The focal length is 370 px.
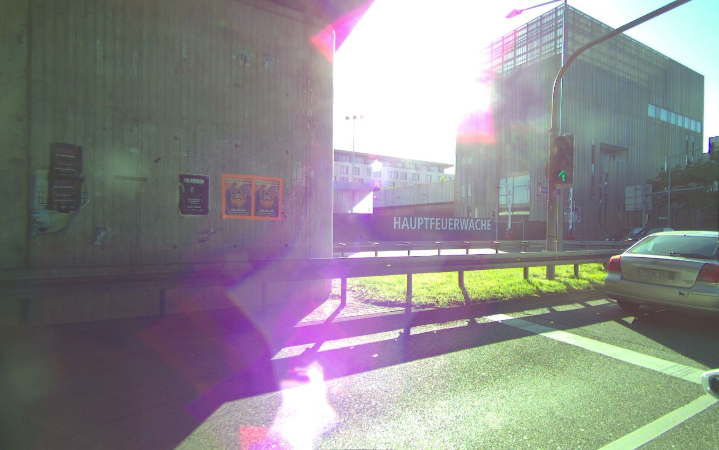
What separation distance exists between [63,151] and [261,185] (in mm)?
2500

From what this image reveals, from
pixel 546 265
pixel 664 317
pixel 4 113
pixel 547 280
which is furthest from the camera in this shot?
pixel 546 265

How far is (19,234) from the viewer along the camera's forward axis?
14.6ft

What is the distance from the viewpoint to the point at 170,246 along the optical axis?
523 centimetres

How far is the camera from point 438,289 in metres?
6.81

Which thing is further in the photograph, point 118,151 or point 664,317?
point 664,317

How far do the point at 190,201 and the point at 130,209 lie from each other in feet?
2.45

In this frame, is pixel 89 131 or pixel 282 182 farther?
pixel 282 182

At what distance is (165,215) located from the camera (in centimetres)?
522

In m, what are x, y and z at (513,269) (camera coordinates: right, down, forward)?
(3.83, 1.03, 9.34)

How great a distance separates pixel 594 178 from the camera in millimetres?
47715

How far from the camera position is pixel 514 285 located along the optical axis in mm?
7336

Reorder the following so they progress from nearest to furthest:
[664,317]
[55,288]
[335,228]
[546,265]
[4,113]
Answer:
[55,288], [4,113], [664,317], [546,265], [335,228]

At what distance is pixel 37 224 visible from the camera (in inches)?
176

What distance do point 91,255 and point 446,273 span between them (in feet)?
22.3

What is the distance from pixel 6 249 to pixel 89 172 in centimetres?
124

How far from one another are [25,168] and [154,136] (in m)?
1.46

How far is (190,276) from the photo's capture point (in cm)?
461

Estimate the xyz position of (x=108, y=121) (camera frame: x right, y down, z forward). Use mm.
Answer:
(-3320, -1340, 4830)

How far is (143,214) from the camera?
16.7ft

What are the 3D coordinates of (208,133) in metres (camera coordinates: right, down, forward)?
(-2.29, -1.35, 5.51)

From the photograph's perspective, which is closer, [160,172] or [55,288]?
[55,288]

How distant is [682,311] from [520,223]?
127ft
